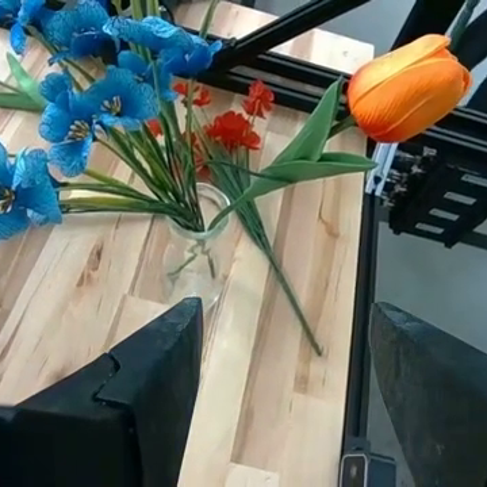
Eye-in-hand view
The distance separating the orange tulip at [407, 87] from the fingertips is 0.11 metres.
